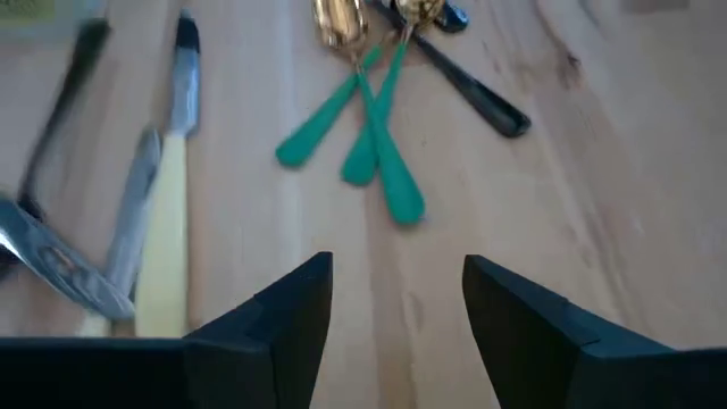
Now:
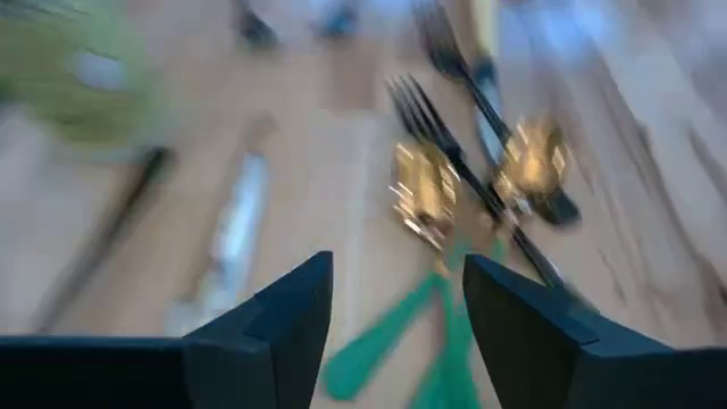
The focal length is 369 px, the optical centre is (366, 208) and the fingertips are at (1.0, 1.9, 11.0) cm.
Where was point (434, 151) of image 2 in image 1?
out of view
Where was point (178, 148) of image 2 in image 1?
[113, 15]
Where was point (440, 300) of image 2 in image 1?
[360, 95]
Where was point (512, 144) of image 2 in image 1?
out of view
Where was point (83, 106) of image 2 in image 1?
out of view
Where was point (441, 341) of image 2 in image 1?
[363, 123]
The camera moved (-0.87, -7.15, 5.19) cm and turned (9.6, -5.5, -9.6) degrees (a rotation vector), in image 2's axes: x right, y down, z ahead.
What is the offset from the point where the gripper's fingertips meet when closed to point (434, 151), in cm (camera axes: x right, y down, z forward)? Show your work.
Same point in image 1: out of view, so can't triangulate
Depth by eye ≈ 21.7 cm
Right of the camera = (x − centre x) × depth / focal length = (434 − 366) × 21.7 / 369 = 4.0 cm
Down from the camera = (y − centre y) × depth / focal length = (151 − 208) × 21.7 / 369 = -3.4 cm
Offset = (right, down, depth) − fingertips = (4.0, -3.4, 21.7) − (1.0, 1.9, 11.0) = (3.0, -5.3, 10.7) cm
If I closed now, would that point be between the fingertips? no
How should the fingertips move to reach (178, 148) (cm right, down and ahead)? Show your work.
Same point in image 1: (113, 15)
Lens distortion: small
With the camera's turn undone = (113, 15) rotated by (-9.6, 5.5, 9.6) degrees = (204, 64)
Parallax in y = 64 − 148 = -84 px
Pixels from centre = 64 − 208 = -144 px
Depth = (focal length × move down − pixels from centre × move ahead) / parallax = (369 × (-7.15) − (-144) × 5.19) / (-84) = (-2638.35 − (-747.36)) / (-84) = -1890.99 / (-84) = 22.5 cm
Right of the camera = (x − centre x) × depth / focal length = (178 − 366) × 22.5 / 369 = -11.5 cm
Down from the camera = (y − centre y) × depth / focal length = (148 − 208) × 22.5 / 369 = -3.7 cm
Offset = (right, down, depth) − fingertips = (-11.5, -3.7, 22.5) − (1.0, 1.9, 11.0) = (-12.5, -5.6, 11.5) cm
If I closed now, would that point be between the fingertips? no
